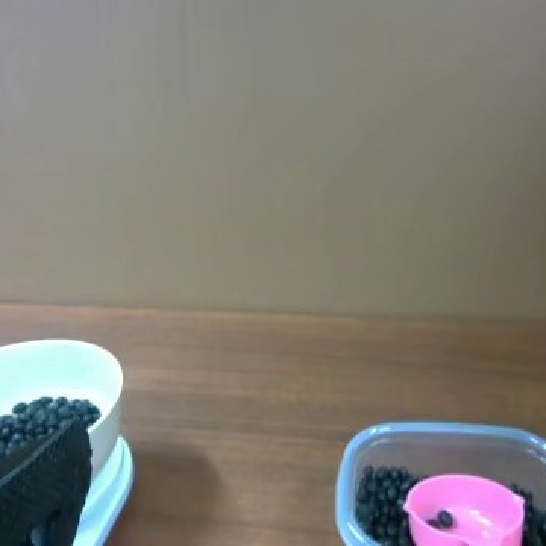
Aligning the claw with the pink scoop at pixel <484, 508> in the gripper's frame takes 4 in right and 9 in down.
